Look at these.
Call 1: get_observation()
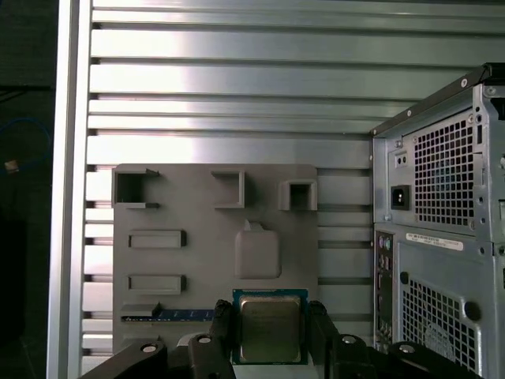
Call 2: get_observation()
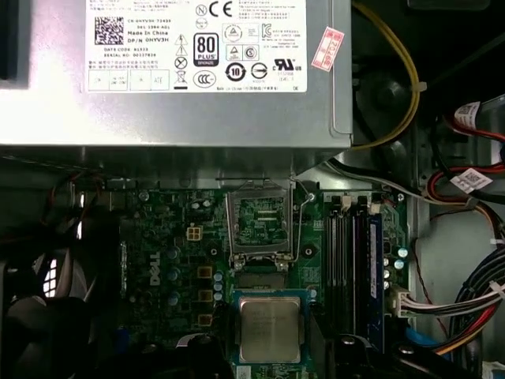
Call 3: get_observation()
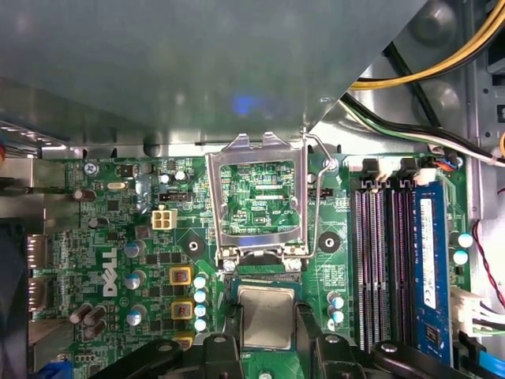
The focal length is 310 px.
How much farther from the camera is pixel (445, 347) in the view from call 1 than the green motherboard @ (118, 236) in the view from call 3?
40 mm
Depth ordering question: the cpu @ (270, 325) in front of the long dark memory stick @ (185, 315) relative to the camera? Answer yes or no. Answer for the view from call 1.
yes
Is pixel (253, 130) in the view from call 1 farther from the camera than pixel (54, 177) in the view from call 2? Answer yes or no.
yes
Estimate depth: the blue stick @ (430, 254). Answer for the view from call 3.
152 mm
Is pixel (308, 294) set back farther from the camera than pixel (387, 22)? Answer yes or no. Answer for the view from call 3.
yes
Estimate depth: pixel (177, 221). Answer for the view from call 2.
248 mm
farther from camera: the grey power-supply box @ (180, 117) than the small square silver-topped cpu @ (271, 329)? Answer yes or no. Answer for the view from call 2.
no
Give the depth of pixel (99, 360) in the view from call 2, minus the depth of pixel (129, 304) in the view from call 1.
-141 mm
